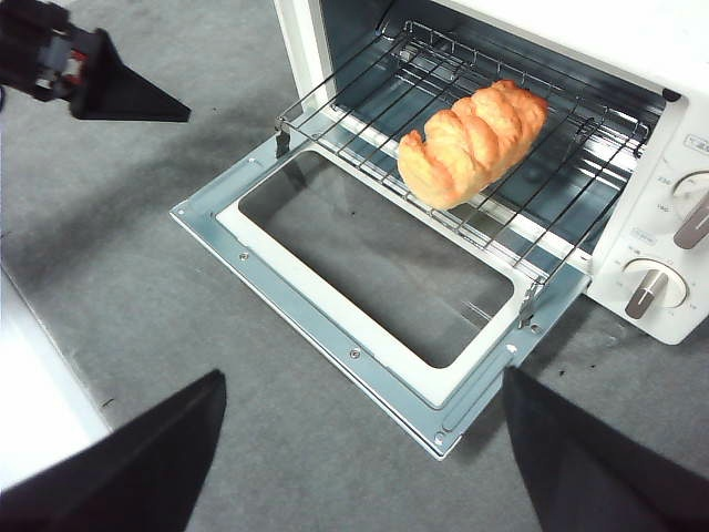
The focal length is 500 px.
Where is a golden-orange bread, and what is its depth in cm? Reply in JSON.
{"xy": [479, 137], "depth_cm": 31.8}
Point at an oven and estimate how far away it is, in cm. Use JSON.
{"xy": [422, 299], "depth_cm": 40.1}
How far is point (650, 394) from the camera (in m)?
0.343
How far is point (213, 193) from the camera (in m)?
0.443
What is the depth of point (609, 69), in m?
0.235
